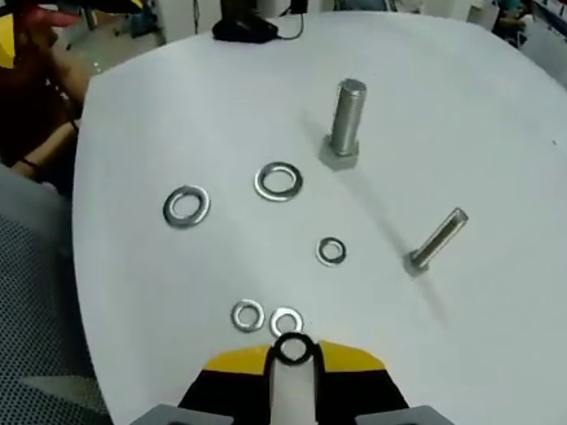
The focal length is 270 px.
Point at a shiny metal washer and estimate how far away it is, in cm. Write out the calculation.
Pixel: (277, 167)
Edges: (255, 182), (302, 182)
Span in pixels = 302 - 255 = 47 px
True span: about 3.4 cm
Distance from the camera = focal length * true span / span in pixels = 270 * 3.4 / 47 = 19.5 cm
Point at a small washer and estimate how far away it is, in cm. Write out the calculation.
Pixel: (246, 303)
Edges: (247, 299), (247, 332)
Span in pixels = 332 - 299 = 33 px
True span: about 1.9 cm
Distance from the camera = focal length * true span / span in pixels = 270 * 1.9 / 33 = 15.5 cm
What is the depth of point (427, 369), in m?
0.129
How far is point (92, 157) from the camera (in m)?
0.231
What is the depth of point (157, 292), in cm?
16.0
